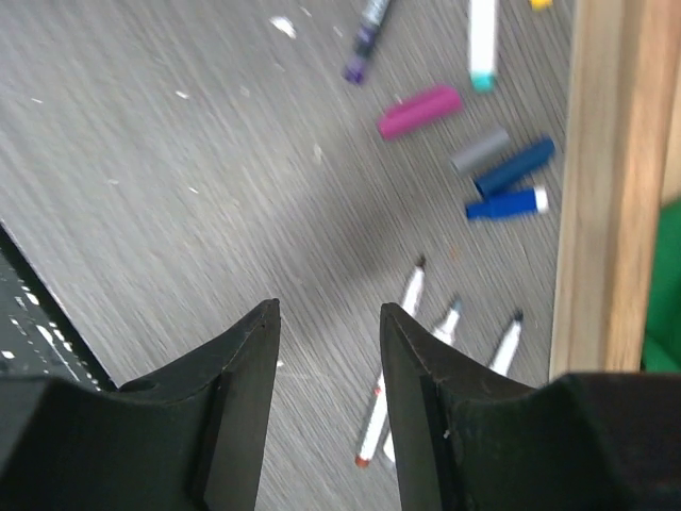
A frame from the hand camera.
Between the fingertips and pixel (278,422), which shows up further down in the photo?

In the photo, pixel (278,422) appears further down.

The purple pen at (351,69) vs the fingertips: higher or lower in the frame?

In the frame, the purple pen at (351,69) appears higher than the fingertips.

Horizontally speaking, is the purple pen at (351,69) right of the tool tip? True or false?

true

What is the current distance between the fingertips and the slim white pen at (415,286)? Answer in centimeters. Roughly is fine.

Looks like 10 cm.

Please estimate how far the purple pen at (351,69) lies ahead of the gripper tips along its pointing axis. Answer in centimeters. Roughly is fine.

Still 13 cm.

